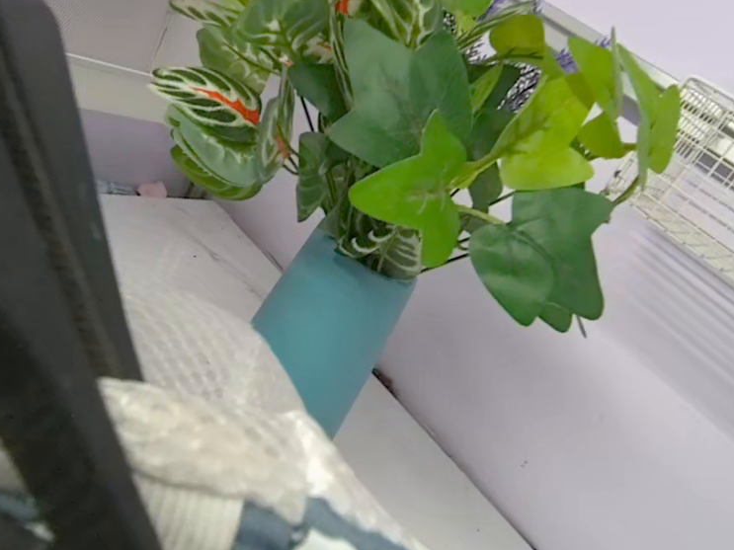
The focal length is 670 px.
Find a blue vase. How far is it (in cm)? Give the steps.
Location: (334, 305)
Edges: (266, 298), (376, 360)
Size in pixels = √((376 - 266)² + (360 - 298)²) = 126 px
Real size ≈ 8.0 cm
Distance from the camera = focal length × real size / size in pixels = 670 × 8.0 / 126 = 42.5 cm
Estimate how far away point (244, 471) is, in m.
0.093
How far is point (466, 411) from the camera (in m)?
0.689
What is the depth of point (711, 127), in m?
0.531
